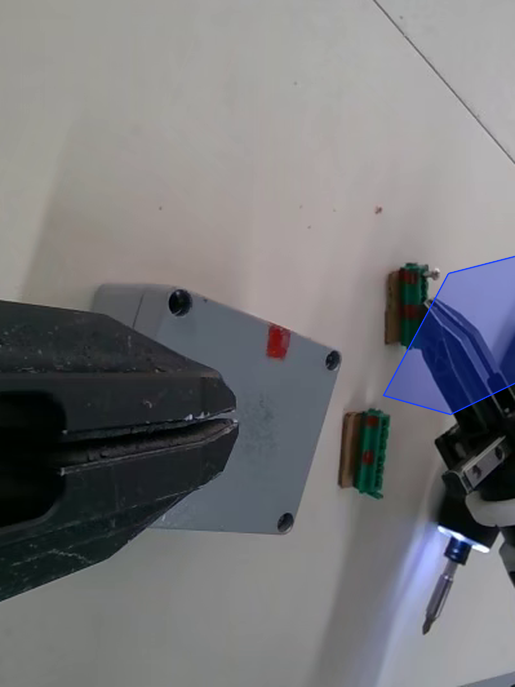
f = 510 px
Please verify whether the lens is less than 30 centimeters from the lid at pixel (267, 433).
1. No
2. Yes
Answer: 2.
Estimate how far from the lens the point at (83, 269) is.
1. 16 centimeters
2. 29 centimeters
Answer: 1.
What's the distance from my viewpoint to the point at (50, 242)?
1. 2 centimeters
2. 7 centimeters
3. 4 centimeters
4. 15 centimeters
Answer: 4.
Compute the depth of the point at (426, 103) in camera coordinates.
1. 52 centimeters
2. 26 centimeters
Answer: 2.
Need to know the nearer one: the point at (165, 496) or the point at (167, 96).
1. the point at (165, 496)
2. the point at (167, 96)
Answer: 1.
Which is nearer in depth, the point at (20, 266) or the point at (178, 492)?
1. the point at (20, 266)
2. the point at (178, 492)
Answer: 2.
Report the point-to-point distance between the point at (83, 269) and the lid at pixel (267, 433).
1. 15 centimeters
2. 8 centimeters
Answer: 2.
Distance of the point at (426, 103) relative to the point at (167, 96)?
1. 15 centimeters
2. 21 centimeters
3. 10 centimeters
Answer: 1.
